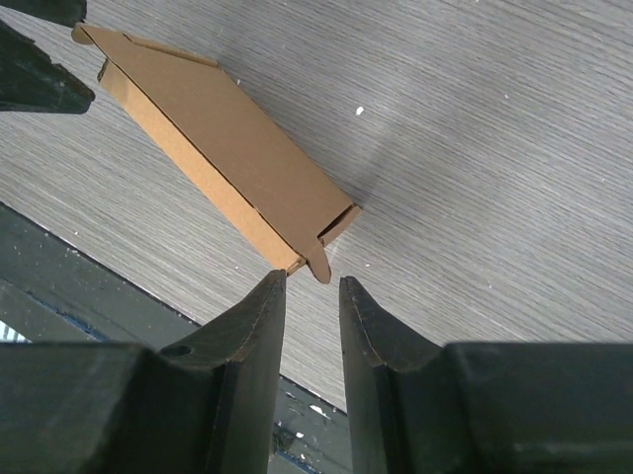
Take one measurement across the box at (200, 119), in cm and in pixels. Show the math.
Physical span ≈ 13.1 cm
Edge pixels: (112, 30), (325, 246)
Span in the image = √((325 − 112)² + (246 − 30)²) = 303 px
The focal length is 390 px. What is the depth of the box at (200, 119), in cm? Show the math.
Distance = focal length × physical span ÷ span in the image = 390 × 13.1 ÷ 303 = 16.9 cm
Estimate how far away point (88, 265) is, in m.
0.31
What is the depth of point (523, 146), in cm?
21.7
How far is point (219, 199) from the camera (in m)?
0.16
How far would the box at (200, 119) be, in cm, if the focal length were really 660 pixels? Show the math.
Distance = focal length × physical span ÷ span in the image = 660 × 13.1 ÷ 303 = 28.5 cm
